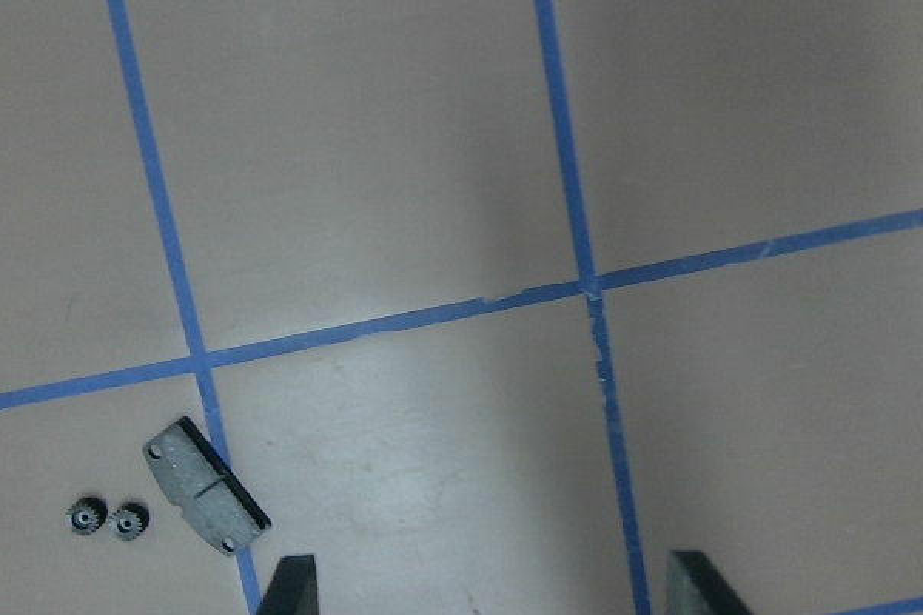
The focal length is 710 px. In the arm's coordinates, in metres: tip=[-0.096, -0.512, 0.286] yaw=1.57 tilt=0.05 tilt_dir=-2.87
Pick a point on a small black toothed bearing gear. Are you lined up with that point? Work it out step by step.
Small black toothed bearing gear: pixel (88, 512)
Going straight down, the gripper lands at: (464, 388)
Gap right in the image ≈ -0.239 m
Gap up in the image ≈ -0.074 m
Image right, in the arm's axes = (cos(yaw), sin(yaw)) = (cos(1.57), sin(1.57)) = (0.001, 1.000)
Image up, in the arm's axes = (-sin(yaw), cos(yaw)) = (-1.000, 0.001)
Move = gap right × image right + gap up × image up = -0.239 × (0.001, 1.000) + (-0.074) × (-1.000, 0.001) = (0.074, -0.239) m
New position = tip + move = (-0.096, -0.512) + (0.074, -0.239) = (-0.022, -0.751) m
Length of the move = √(0.074² + (-0.239)²) = 0.250 m
Lined up (within 0.02 m)? 0.250 ≥ 0.02, so no
